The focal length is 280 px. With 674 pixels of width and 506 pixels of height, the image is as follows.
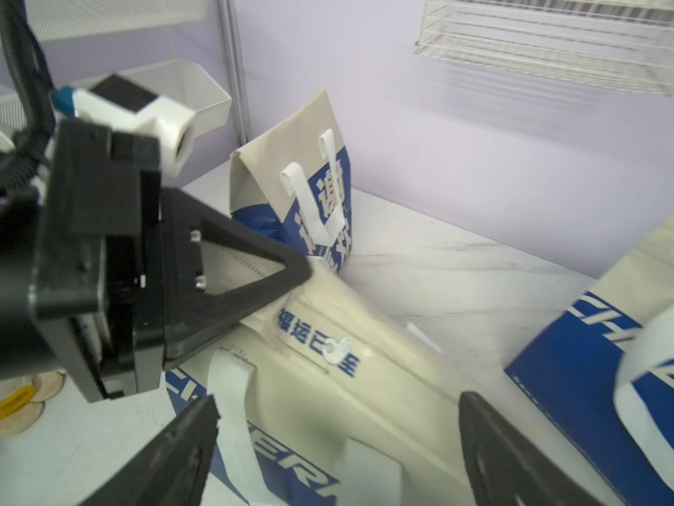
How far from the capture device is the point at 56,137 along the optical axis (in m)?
0.083

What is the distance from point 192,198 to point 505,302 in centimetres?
51.8

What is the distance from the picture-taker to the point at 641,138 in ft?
1.391

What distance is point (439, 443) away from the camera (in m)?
0.131

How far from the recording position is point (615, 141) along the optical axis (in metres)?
0.441

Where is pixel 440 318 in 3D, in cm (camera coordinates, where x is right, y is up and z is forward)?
(16.7, -9.7, 46.1)

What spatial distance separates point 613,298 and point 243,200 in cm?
37.4

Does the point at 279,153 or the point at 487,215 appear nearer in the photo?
the point at 279,153

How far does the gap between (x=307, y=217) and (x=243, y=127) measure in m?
0.566

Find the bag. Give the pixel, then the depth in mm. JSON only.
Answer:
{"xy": [329, 381], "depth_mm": 138}

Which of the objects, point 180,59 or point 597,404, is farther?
point 180,59

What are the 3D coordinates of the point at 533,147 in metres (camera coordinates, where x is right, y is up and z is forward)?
(0.345, 0.172, 0.496)

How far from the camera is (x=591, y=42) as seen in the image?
382mm

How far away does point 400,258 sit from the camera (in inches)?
21.40

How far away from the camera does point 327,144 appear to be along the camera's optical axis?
366 millimetres

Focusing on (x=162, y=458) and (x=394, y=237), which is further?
(x=394, y=237)

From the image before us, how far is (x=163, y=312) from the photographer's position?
0.322ft

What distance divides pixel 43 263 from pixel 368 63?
2.004 feet
